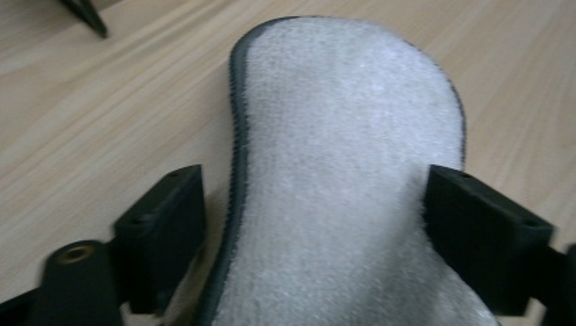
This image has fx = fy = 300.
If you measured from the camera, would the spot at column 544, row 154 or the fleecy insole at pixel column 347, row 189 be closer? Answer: fleecy insole at pixel column 347, row 189
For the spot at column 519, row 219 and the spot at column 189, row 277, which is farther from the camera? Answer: spot at column 189, row 277
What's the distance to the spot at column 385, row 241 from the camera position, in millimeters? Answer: 89
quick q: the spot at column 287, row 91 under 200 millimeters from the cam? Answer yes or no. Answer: yes
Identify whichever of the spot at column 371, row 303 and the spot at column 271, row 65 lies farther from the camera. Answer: spot at column 271, row 65
